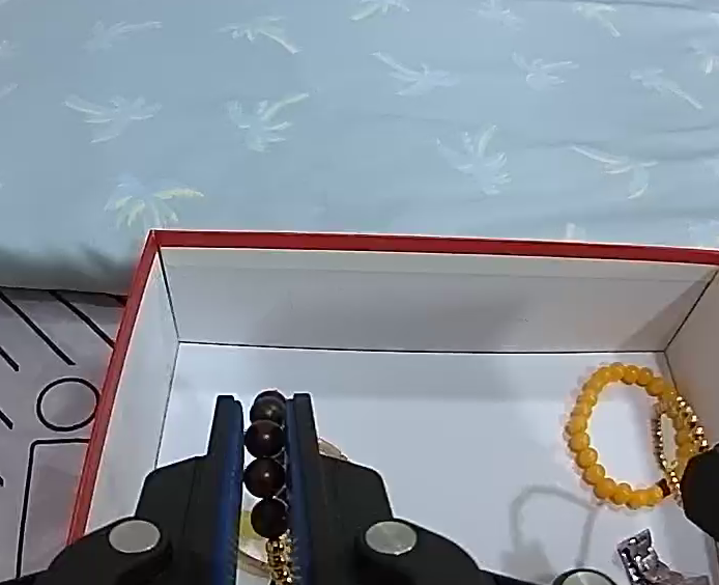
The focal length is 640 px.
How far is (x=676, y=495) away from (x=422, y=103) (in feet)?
0.747

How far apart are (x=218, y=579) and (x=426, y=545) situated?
2.7 cm

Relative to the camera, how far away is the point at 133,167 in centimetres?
27.1

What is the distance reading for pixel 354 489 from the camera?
0.306 feet

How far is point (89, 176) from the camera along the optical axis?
0.264 m

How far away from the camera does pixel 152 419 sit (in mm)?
216

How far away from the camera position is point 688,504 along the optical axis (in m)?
0.130

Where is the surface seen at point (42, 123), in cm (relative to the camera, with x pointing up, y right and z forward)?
(8.5, -15.9, 28.6)

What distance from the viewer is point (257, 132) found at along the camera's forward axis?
0.296 meters

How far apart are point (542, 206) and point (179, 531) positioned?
238 mm

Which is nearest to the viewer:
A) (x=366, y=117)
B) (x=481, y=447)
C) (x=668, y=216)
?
(x=481, y=447)

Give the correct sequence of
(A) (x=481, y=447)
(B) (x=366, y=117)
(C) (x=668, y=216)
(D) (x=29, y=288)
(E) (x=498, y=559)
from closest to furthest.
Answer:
(E) (x=498, y=559)
(A) (x=481, y=447)
(D) (x=29, y=288)
(C) (x=668, y=216)
(B) (x=366, y=117)

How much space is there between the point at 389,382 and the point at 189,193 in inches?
4.56

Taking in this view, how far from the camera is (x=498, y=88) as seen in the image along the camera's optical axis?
0.344 m

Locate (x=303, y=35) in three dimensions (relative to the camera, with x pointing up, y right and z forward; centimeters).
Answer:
(15.4, -3.1, 36.1)

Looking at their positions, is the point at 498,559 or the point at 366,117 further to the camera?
the point at 366,117

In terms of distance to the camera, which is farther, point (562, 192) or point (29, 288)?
point (562, 192)

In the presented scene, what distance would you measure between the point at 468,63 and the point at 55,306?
0.266 metres

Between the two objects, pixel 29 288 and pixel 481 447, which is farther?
pixel 29 288

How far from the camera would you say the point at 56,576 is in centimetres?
6.7

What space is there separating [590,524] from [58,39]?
38.7cm

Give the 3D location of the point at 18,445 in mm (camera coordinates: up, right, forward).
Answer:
(-62, -129, 216)

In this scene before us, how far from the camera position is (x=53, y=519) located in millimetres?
200
